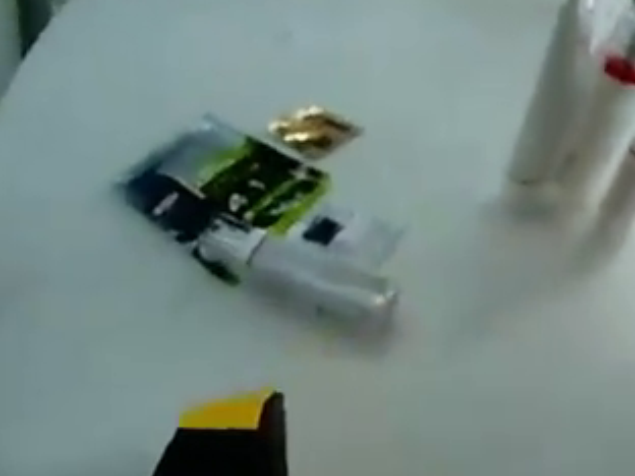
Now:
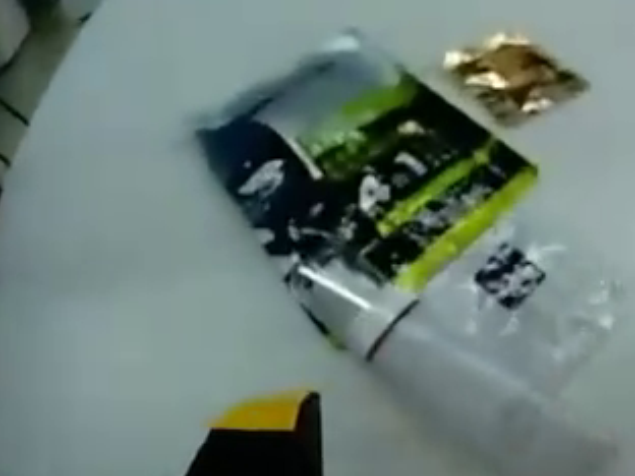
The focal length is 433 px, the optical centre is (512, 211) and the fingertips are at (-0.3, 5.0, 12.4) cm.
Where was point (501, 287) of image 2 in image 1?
[318, 235]
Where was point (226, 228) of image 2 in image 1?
[148, 235]
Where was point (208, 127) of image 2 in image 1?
[124, 180]
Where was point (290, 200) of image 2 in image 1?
[187, 213]
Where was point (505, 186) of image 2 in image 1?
[314, 190]
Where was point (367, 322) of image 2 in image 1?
[241, 251]
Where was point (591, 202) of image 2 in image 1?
[368, 191]
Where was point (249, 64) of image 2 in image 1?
[136, 135]
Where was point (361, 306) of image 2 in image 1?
[236, 244]
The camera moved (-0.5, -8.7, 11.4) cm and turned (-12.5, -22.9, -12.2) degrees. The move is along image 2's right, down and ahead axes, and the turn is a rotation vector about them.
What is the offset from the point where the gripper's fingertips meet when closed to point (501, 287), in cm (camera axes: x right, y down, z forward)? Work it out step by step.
Same point in image 1: (318, 235)
Lens distortion: large, but it has little effect on this depth
Corrected for the turn = (318, 235) rotated by (12.5, 22.9, 12.2) degrees = (510, 120)
Disparity in y = 120 - 287 = -167 px
Pixels from centre = 120 - 211 = -91 px
Depth = (focal length * move down - pixels from centre * move ahead) / disparity = (433 * (-8.7) - (-91) * 11.4) / (-167) = (-3767.1 - (-1037.4)) / (-167) = -2729.7 / (-167) = 16.3 cm
Right of the camera = (x - centre x) * depth / focal length = (501 - 512) * 16.3 / 433 = -0.4 cm
Down from the camera = (y - centre y) * depth / focal length = (287 - 211) * 16.3 / 433 = 2.9 cm
Offset = (right, down, depth) - fingertips = (-0.4, 2.9, 16.3) - (-0.3, 5.0, 12.4) = (-0.1, -2.1, 3.9) cm
Would the fingertips close on that exact spot? no
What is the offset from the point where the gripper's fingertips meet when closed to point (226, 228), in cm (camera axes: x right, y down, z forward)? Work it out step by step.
Same point in image 1: (148, 235)
Lens distortion: too large to triangulate
Depth by eye ≈ 16.4 cm
Right of the camera ≈ -12.9 cm
Down from the camera ≈ 0.8 cm
Offset = (right, down, depth) - fingertips = (-12.9, 0.8, 16.4) - (-0.3, 5.0, 12.4) = (-12.6, -4.2, 4.0) cm
Would the fingertips close on that exact spot? no
